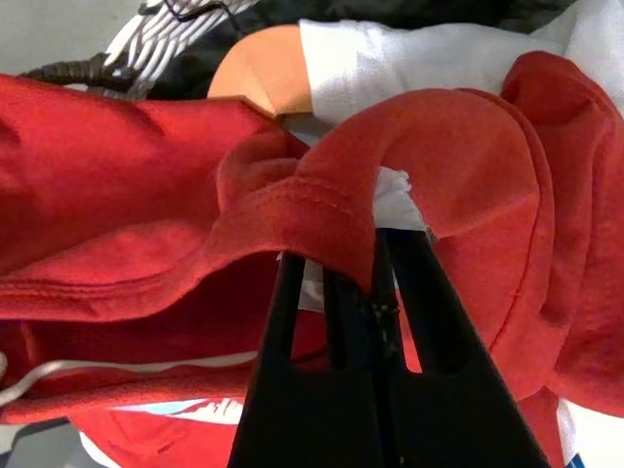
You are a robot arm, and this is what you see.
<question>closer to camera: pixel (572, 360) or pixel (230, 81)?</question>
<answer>pixel (572, 360)</answer>
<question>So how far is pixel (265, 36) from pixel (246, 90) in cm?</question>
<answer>2.7</answer>
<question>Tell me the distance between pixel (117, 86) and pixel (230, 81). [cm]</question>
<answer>8.5</answer>
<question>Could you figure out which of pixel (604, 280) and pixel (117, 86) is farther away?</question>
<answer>pixel (117, 86)</answer>
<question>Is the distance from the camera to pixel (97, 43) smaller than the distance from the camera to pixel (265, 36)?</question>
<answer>No.</answer>
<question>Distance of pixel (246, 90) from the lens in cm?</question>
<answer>29.5</answer>
